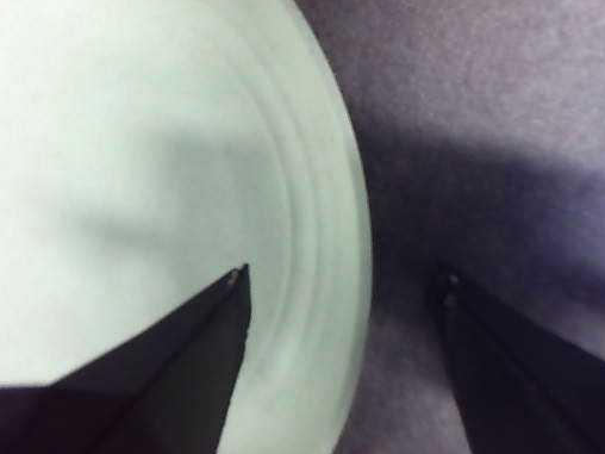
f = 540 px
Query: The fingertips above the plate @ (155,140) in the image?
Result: no
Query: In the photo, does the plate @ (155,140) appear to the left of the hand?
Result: yes
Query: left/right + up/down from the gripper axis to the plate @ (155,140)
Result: left by 5.4 centimeters, up by 2.5 centimeters
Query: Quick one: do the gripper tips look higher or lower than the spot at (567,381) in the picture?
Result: higher
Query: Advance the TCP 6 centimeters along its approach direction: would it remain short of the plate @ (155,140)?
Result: no
